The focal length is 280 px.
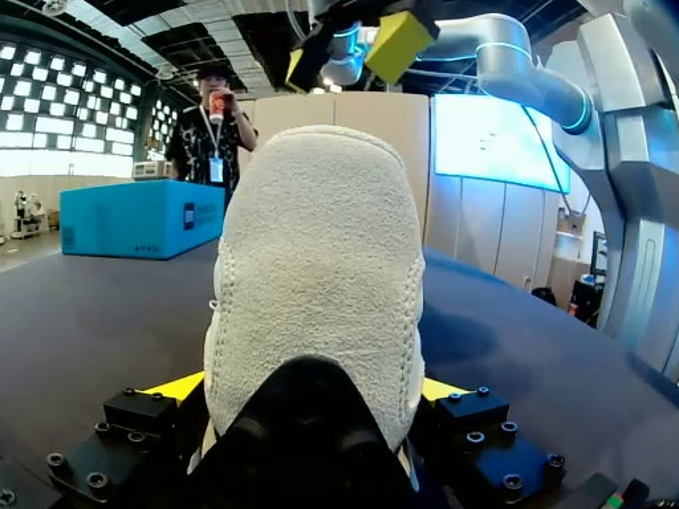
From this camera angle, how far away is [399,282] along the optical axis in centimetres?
8.4

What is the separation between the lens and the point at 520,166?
1565 mm

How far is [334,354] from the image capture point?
7.2 cm

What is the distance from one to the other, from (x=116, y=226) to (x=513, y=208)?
8.963 ft

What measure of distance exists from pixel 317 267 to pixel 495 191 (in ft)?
8.64

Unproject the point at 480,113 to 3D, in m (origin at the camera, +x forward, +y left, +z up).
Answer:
(1.670, -1.049, 1.027)

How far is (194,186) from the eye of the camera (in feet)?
1.72

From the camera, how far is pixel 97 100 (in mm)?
3497

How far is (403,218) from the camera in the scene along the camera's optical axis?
0.09 metres

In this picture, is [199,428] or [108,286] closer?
[199,428]

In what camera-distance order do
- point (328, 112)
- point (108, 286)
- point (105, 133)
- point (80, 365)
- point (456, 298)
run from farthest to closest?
1. point (105, 133)
2. point (328, 112)
3. point (456, 298)
4. point (108, 286)
5. point (80, 365)

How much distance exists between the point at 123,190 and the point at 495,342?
0.59 m

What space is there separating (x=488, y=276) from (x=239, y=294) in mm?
568

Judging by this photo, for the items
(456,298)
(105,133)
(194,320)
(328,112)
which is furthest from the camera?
(105,133)

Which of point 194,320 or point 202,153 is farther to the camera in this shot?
point 202,153

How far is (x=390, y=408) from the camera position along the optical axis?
0.07 meters

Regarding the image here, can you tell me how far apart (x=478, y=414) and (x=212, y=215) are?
711 millimetres

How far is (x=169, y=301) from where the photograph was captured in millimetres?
253

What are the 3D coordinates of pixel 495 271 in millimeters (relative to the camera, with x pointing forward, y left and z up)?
(2340, -1467, -134)

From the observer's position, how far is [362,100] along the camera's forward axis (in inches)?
83.85

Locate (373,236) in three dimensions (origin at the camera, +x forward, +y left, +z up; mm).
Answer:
(85, -10, 5)

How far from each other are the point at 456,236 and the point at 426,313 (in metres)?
2.11

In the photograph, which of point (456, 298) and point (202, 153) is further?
point (202, 153)
